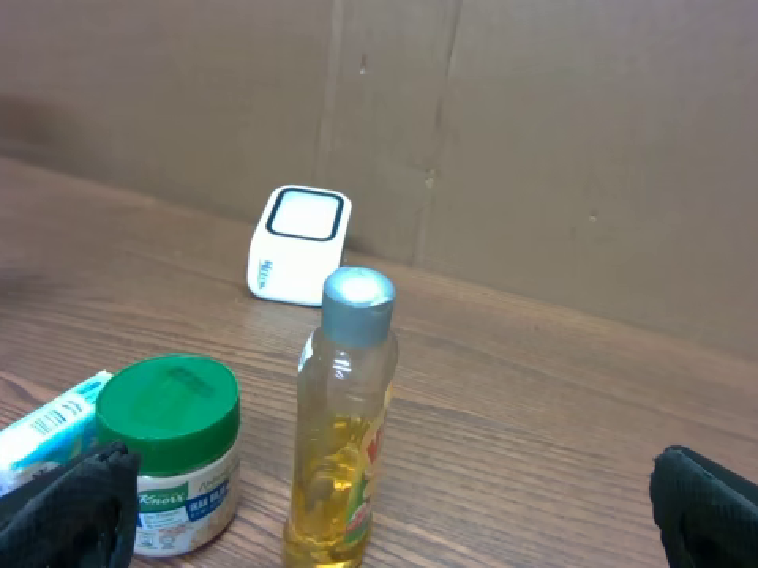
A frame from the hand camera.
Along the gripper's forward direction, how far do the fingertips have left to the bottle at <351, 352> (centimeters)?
11.3 cm.
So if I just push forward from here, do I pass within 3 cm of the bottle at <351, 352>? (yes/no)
No.
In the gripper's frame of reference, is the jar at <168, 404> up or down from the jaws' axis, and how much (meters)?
Down by 0.085 m.
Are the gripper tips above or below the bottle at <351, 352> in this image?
Below.
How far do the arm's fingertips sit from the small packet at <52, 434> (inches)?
9.8 in.
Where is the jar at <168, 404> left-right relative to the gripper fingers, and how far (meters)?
Left by 0.116 m.
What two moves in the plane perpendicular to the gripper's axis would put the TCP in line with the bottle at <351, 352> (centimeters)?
Left by 2.4 cm / down by 4.6 cm.
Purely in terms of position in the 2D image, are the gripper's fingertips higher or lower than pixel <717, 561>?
Higher.
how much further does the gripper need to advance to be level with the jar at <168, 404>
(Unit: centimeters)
12.6 cm.
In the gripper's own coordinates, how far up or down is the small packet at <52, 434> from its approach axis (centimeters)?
Down by 10.8 cm.
